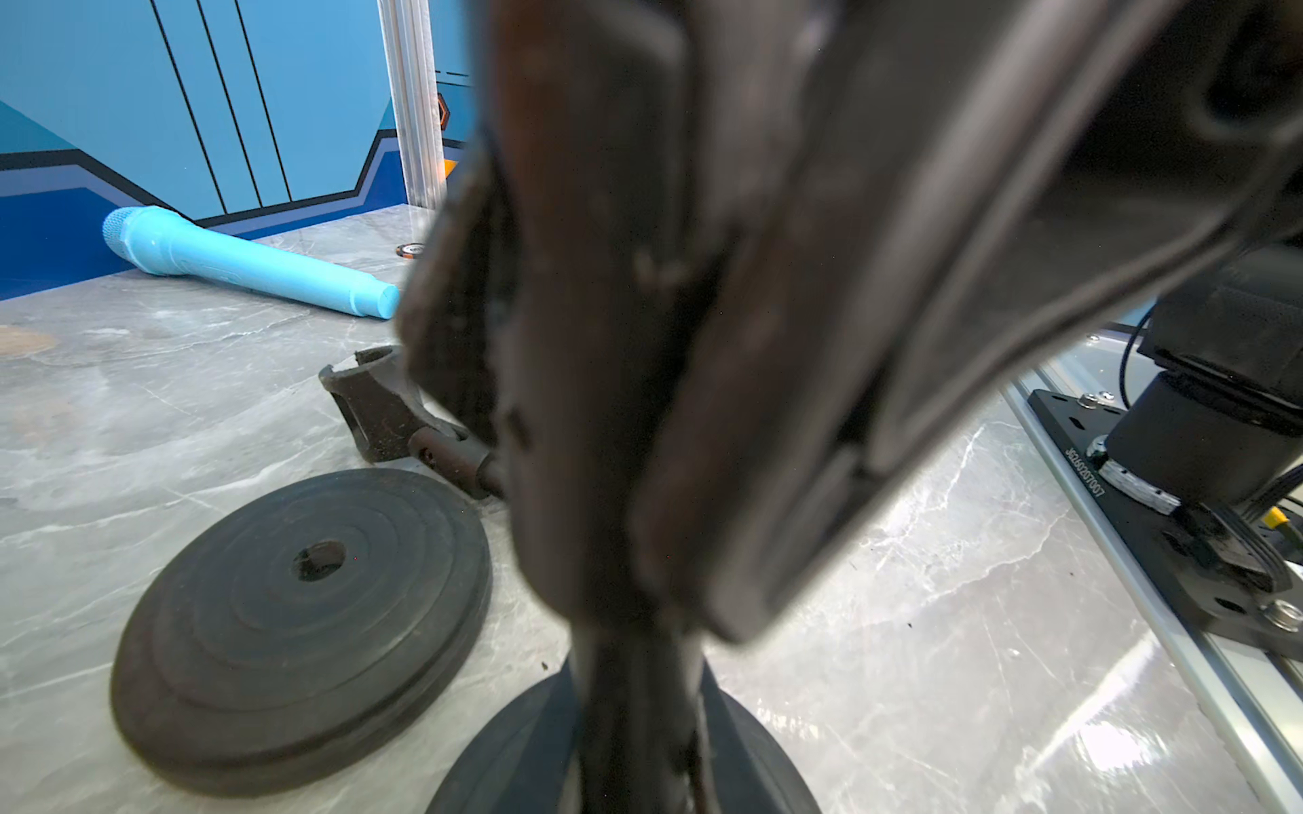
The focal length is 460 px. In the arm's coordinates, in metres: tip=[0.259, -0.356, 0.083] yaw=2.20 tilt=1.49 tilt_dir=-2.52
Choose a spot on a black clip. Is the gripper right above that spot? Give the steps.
Black clip: at (372, 410)
Going straight down, the gripper lands at: (611, 809)
Gap right in the picture ≈ -0.122 m
Gap up in the picture ≈ 0.125 m
Picture right, in the arm's axes = (cos(yaw), sin(yaw)) = (cos(2.20), sin(2.20)) = (-0.589, 0.808)
Picture up, in the arm's axes = (-sin(yaw), cos(yaw)) = (-0.808, -0.589)
Move = gap right × picture right + gap up × picture up = -0.122 × (-0.589, 0.808) + 0.125 × (-0.808, -0.589) = (-0.029, -0.172) m
Target = tip + move = (0.259, -0.356) + (-0.029, -0.172) = (0.230, -0.528) m
Length of the move = √((-0.029)² + (-0.172)²) = 0.174 m
Lined up (within 0.02 m)? 0.174 ≥ 0.02, so no
